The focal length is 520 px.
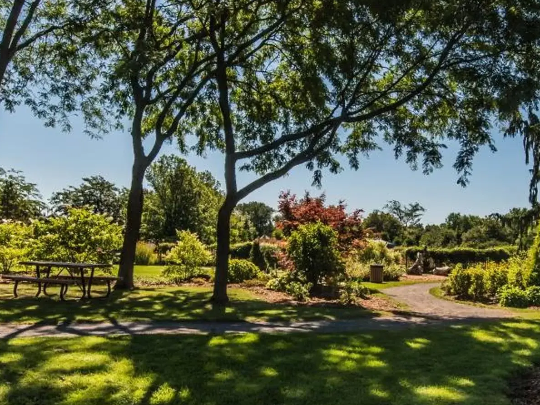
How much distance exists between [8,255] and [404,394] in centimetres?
1443

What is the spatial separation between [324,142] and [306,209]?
508cm

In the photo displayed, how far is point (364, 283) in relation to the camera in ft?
59.4

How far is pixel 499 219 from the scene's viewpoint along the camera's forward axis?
1053 inches

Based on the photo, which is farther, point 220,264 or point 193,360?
point 220,264

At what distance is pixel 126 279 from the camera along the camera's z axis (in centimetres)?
1352

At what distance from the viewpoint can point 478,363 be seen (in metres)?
6.26

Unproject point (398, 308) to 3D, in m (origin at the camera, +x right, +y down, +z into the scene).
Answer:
(3.16, 2.50, 12.51)

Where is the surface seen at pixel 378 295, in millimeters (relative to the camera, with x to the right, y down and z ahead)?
(3195, 2637, 15068)

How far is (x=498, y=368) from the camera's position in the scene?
604cm

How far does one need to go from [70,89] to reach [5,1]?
3005 millimetres

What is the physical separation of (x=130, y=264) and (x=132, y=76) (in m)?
5.13

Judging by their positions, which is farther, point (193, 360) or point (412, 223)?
point (412, 223)

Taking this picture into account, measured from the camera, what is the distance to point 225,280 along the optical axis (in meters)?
11.4

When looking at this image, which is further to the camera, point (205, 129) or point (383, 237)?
point (383, 237)

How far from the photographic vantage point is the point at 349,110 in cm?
1200

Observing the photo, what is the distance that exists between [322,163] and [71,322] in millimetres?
6804

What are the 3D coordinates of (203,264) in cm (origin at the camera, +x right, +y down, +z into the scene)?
(-238, 223, 2014)

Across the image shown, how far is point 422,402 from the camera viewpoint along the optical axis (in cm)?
481

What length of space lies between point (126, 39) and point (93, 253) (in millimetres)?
5947

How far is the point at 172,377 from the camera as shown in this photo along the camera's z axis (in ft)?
18.2

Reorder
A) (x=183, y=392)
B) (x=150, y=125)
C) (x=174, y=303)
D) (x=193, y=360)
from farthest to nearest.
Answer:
(x=150, y=125) > (x=174, y=303) > (x=193, y=360) > (x=183, y=392)

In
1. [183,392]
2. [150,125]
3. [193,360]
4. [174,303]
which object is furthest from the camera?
[150,125]
